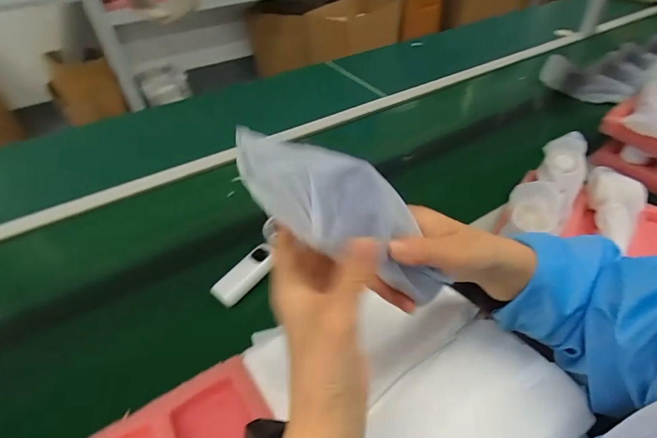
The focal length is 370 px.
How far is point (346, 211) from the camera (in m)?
0.229
